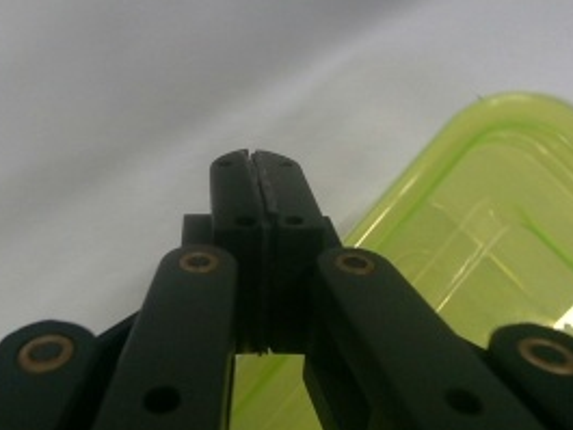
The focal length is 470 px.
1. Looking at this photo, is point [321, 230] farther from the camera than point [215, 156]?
no
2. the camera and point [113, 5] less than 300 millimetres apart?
yes
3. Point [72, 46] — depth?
135 millimetres
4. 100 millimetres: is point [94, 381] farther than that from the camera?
no
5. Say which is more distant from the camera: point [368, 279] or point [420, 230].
point [420, 230]
